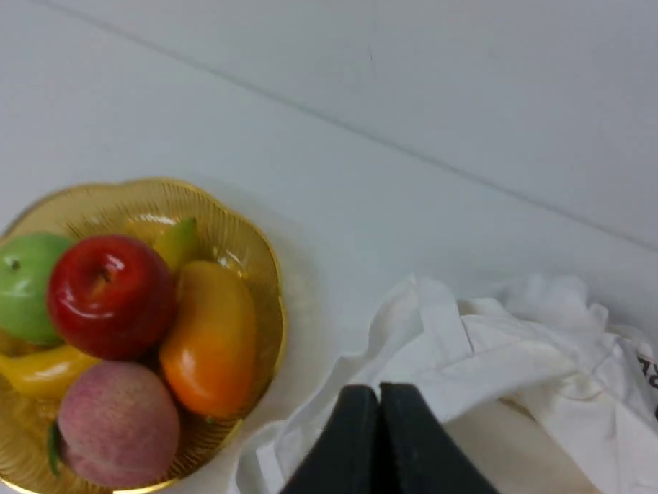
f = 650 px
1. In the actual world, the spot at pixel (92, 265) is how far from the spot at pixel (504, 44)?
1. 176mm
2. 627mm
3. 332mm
3.
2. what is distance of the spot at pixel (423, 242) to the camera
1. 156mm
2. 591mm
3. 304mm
2.
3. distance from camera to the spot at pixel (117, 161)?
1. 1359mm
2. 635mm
2.
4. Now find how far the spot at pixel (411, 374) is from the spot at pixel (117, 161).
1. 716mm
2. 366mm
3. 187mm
2.
